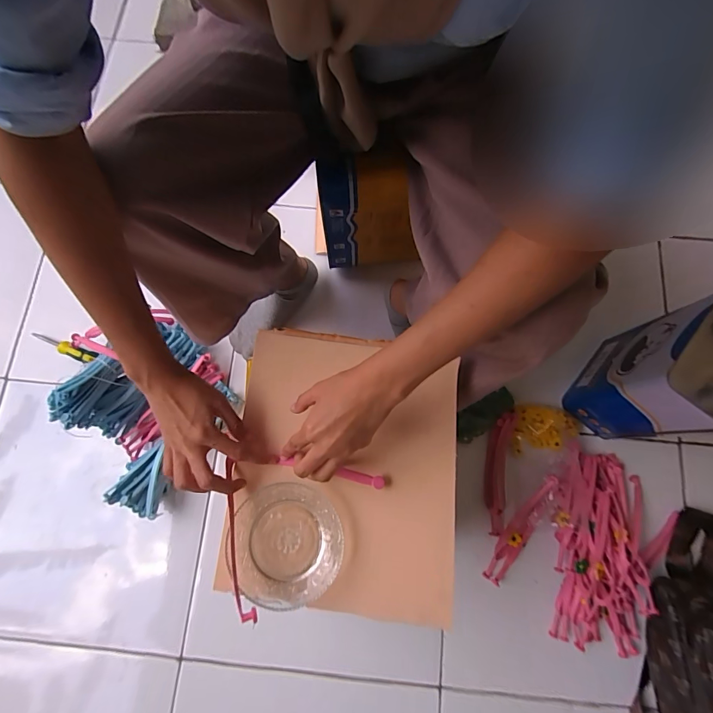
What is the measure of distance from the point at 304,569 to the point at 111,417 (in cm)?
42.4

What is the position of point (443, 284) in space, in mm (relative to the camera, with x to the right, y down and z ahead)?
(81, -67, 359)

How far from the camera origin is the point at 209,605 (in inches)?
23.59

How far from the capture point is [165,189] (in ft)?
1.105

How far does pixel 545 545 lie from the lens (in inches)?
23.89

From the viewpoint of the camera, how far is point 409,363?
315 millimetres

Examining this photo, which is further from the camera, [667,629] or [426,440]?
[667,629]

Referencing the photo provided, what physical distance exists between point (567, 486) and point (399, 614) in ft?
1.228

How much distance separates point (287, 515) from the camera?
1.312 ft

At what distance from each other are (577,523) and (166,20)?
1237mm

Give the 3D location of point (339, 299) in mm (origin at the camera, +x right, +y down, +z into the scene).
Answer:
(-33, -109, 725)

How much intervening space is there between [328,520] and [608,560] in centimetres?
44.0

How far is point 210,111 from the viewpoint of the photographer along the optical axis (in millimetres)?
346

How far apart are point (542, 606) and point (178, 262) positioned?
0.707 m

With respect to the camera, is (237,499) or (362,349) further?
(362,349)

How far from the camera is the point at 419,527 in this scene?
0.394m

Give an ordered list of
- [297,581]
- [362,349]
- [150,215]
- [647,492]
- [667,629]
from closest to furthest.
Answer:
1. [150,215]
2. [297,581]
3. [362,349]
4. [667,629]
5. [647,492]

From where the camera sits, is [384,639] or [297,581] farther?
[384,639]

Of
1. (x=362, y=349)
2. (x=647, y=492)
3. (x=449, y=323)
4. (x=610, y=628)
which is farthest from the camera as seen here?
(x=647, y=492)

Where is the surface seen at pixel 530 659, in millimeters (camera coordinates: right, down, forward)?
(263, 456, 576)

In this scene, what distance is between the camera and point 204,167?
352 mm

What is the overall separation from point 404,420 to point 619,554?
1.338ft

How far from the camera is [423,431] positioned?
425mm
